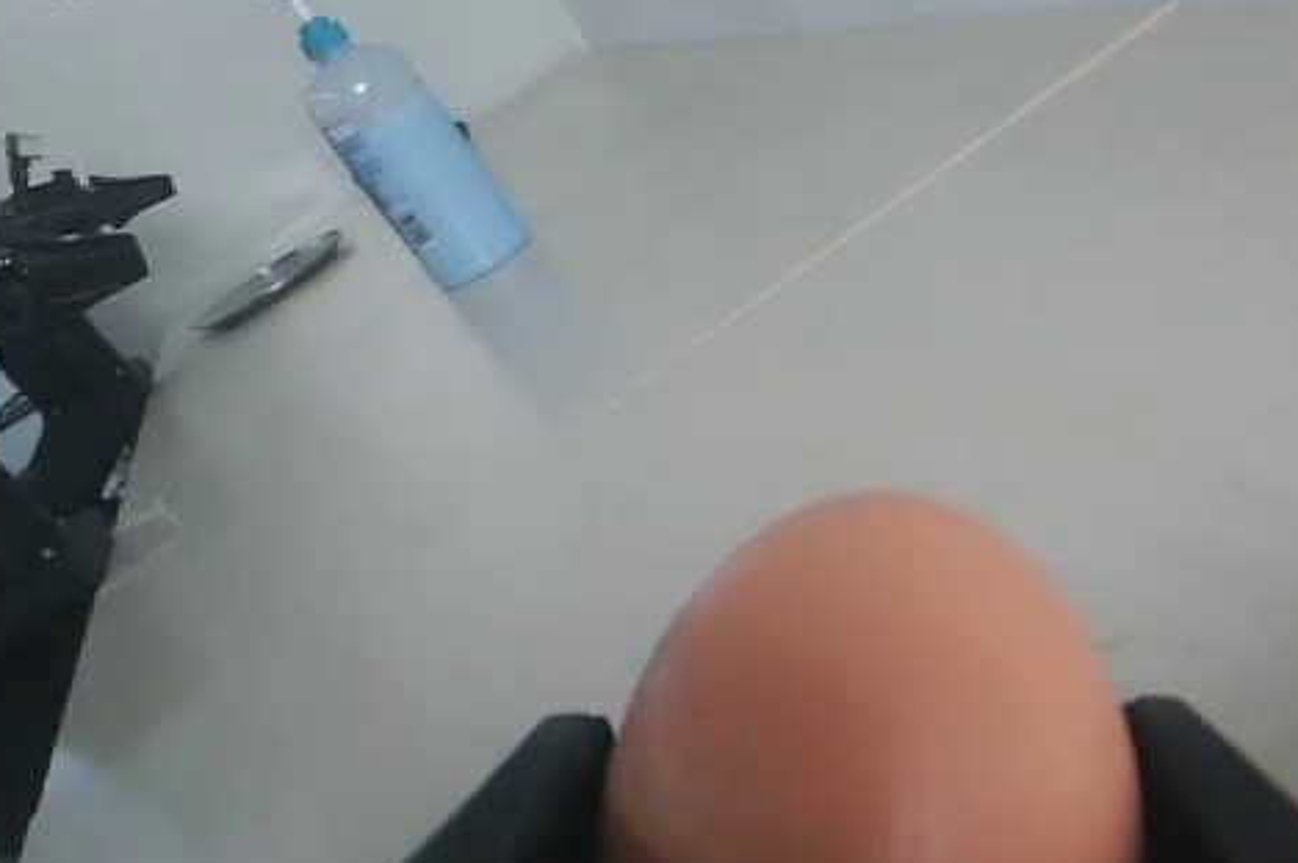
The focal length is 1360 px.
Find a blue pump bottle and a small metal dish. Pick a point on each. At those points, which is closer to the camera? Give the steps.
Blue pump bottle: pixel (405, 167), depth ≈ 105.2 cm
Small metal dish: pixel (269, 283), depth ≈ 157.6 cm
Compare the depths: 105.2 < 157.6
Closer to the camera: blue pump bottle
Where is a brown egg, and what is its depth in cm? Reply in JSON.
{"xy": [870, 825], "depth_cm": 8.7}
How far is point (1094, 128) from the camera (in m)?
0.65
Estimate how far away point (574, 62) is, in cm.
185.9
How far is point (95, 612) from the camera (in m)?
0.84
